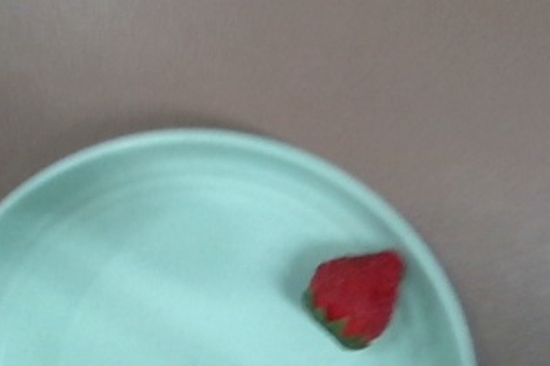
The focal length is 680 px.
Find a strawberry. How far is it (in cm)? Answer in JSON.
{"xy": [354, 289], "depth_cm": 23.4}
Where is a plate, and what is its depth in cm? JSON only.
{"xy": [118, 319], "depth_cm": 26.0}
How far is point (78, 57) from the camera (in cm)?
25.5
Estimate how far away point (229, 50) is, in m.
0.25
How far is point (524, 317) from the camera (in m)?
0.26
